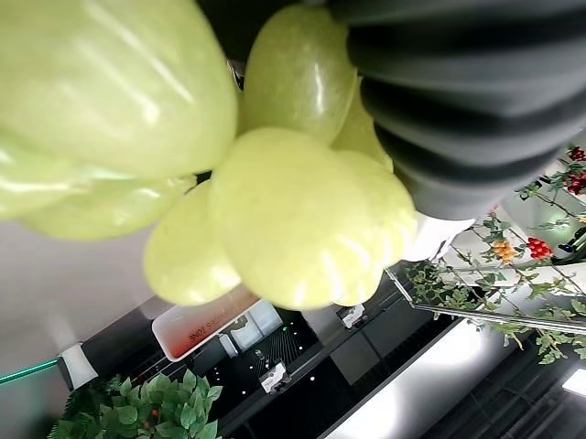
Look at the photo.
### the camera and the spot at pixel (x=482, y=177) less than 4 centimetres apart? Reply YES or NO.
NO.

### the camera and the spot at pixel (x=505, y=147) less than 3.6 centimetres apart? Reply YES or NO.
NO.

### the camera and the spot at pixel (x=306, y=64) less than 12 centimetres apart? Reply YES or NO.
YES.

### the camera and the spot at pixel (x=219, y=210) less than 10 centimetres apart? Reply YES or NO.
YES.

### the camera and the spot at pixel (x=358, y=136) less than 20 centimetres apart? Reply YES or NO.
YES.

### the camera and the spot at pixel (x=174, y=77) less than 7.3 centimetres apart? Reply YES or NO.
YES.

